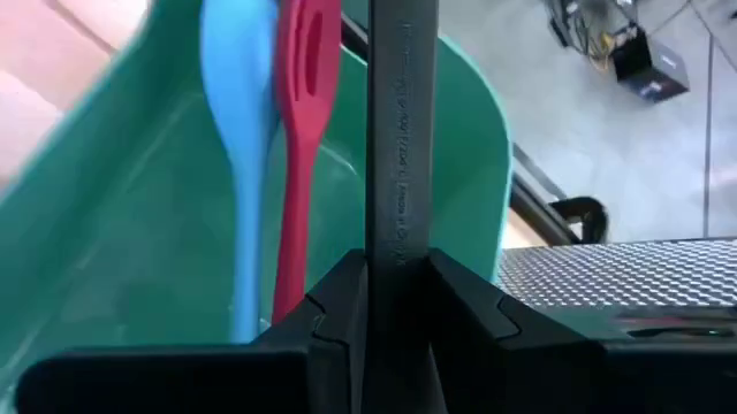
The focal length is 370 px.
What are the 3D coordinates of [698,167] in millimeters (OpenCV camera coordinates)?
(2428, -283, 2709)

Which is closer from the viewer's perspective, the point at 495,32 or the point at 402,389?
the point at 402,389

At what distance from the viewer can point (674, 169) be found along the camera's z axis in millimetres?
2526

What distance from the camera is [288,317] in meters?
0.066

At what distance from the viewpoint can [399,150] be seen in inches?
3.64

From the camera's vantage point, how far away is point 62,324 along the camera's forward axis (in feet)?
0.597

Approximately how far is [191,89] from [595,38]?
2865 mm

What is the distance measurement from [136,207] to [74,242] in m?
0.034

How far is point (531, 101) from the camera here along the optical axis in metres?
1.946

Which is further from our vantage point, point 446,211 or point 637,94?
point 637,94

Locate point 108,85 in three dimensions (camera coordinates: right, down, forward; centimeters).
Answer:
(-10.2, -4.8, 14.8)

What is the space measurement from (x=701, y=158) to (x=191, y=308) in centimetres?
368.6

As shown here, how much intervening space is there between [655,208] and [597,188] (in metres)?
0.584

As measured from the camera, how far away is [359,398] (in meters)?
0.080

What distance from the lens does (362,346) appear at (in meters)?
0.081

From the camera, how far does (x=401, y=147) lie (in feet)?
0.303

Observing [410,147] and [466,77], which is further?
[466,77]
